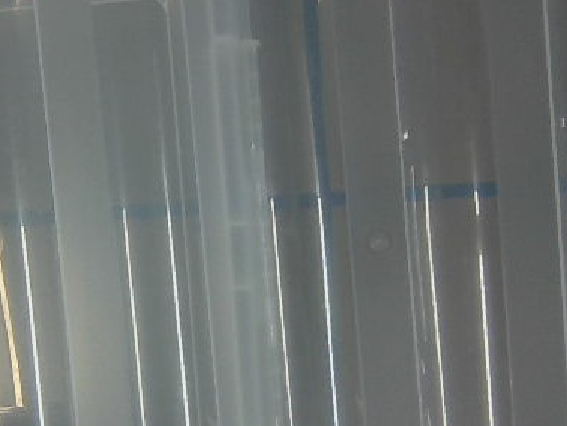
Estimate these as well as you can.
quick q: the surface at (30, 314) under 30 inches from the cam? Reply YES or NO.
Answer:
YES
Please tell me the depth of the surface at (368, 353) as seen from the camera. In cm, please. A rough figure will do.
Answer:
48 centimeters
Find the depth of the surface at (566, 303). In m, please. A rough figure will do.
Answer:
0.49 meters
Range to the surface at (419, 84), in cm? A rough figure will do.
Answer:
47 centimeters
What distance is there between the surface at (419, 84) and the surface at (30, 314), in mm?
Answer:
305 millimeters
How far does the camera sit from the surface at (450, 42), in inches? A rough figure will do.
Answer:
19 inches
